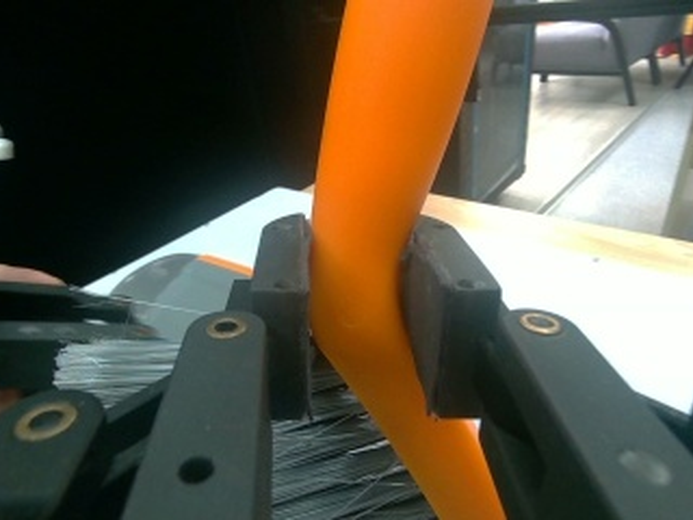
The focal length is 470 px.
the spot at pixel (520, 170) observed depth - 220.5 cm
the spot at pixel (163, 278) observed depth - 44.9 cm
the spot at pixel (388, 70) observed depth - 7.8 cm
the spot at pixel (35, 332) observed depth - 14.2 cm
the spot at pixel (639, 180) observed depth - 214.5 cm
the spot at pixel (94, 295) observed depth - 16.1 cm
